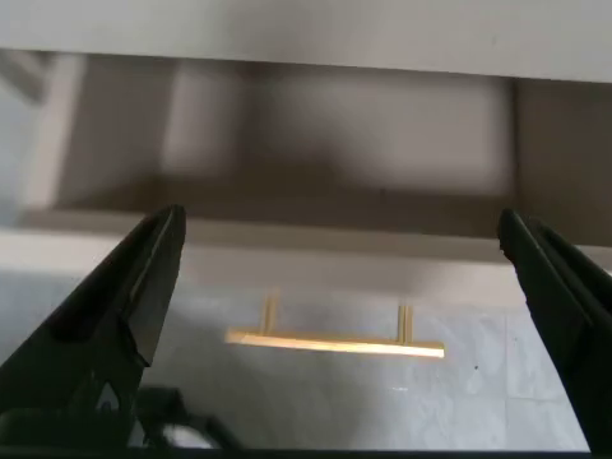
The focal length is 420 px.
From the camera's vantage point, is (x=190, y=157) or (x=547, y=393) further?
(x=547, y=393)

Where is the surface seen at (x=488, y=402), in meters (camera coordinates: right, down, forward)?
(0.298, 0.281, 0.670)

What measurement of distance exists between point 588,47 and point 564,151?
155 mm

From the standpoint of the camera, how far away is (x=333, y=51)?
0.19 meters

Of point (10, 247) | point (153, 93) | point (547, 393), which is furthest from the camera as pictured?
point (547, 393)

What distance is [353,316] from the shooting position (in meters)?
0.71

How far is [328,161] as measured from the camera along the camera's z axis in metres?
0.39

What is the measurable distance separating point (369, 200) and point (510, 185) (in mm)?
132

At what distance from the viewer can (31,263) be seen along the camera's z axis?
0.22m

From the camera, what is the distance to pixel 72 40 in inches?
7.50

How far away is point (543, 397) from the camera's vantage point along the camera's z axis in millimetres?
672

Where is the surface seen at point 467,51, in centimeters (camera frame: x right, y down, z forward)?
(7.1, -7.9, 18.2)

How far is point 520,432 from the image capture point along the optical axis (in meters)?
0.66

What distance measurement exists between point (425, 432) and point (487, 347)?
6.80 inches

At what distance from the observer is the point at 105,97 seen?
0.27 metres

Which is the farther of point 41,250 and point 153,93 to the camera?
point 153,93

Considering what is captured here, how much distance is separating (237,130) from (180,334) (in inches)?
16.61

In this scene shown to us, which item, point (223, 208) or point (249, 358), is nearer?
point (223, 208)

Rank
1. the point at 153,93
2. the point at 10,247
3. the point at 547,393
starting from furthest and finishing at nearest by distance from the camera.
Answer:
1. the point at 547,393
2. the point at 153,93
3. the point at 10,247

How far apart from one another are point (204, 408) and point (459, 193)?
525 mm

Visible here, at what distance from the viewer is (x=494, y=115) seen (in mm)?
397

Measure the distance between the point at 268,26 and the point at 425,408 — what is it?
65.8cm

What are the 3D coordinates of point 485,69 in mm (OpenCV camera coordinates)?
(85, -76, 195)
